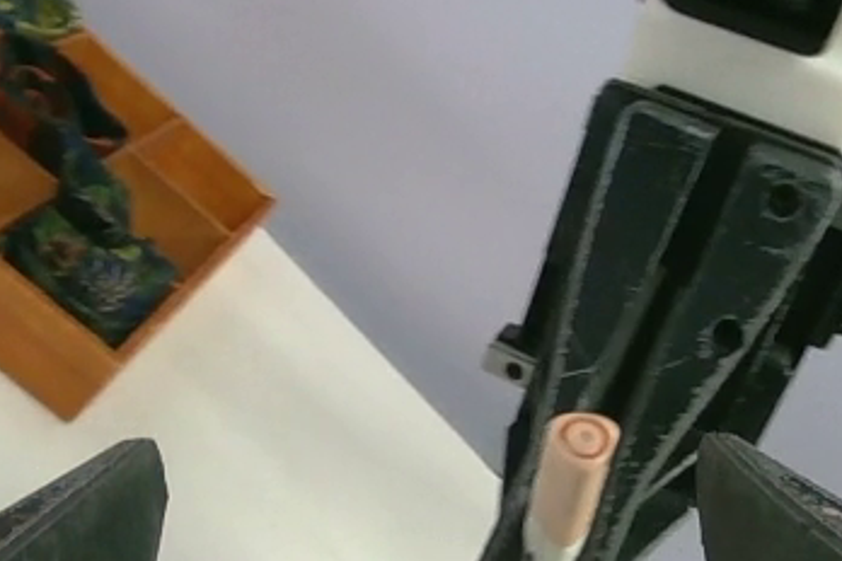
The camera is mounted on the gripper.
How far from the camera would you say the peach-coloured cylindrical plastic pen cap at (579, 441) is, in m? Roughly 0.169 meters from the viewpoint.
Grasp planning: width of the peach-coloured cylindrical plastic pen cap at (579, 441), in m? Something like 0.011 meters.
